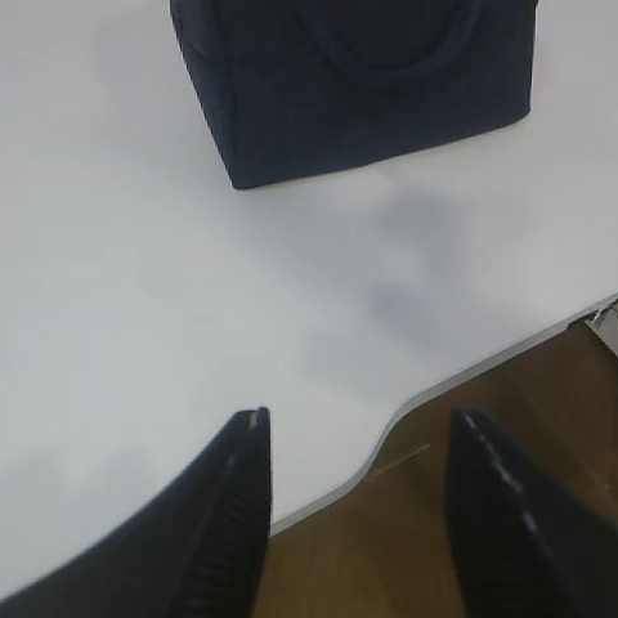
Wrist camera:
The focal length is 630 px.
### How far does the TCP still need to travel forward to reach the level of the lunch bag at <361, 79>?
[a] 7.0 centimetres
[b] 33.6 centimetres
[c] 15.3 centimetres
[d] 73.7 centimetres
b

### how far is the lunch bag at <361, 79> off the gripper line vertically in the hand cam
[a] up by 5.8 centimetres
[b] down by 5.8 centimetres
a

